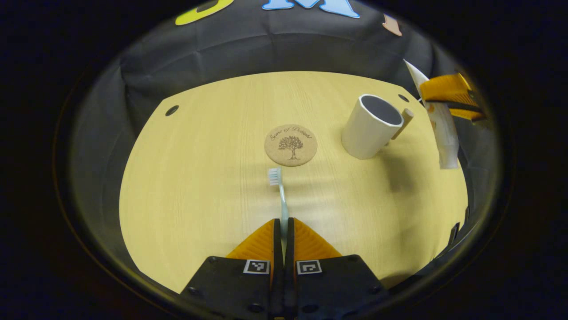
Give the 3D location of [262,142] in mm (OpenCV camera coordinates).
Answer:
(-35, -41, 250)

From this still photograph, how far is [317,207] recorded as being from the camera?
7.60 inches

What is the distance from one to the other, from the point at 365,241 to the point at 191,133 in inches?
16.32

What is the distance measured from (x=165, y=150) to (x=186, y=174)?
0.115 meters

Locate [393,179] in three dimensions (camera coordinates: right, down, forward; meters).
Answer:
(0.210, 0.036, 0.205)

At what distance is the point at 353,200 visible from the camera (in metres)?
0.194

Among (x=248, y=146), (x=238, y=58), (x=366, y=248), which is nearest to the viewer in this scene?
(x=366, y=248)

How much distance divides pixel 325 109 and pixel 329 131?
0.256 feet

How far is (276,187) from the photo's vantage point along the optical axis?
0.690ft

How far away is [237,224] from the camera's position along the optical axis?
18.3cm

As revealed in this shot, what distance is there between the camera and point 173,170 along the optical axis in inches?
8.96

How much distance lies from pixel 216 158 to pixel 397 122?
1.038 ft

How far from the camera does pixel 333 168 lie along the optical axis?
22.3cm

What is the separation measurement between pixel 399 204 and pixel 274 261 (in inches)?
9.59

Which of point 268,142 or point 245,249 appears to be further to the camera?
point 268,142

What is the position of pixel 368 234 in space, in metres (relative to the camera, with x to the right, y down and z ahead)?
(0.135, 0.125, 0.164)

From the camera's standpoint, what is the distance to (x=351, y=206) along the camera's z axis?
190 mm

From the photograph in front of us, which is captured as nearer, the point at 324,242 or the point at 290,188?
the point at 324,242

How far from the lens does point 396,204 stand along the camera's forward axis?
0.182 meters

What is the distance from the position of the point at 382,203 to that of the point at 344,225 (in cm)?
8.3

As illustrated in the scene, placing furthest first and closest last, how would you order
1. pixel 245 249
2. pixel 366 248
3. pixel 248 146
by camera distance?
pixel 248 146 → pixel 366 248 → pixel 245 249

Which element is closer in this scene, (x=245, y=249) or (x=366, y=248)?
(x=245, y=249)

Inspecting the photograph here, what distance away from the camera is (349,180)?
21.2 centimetres
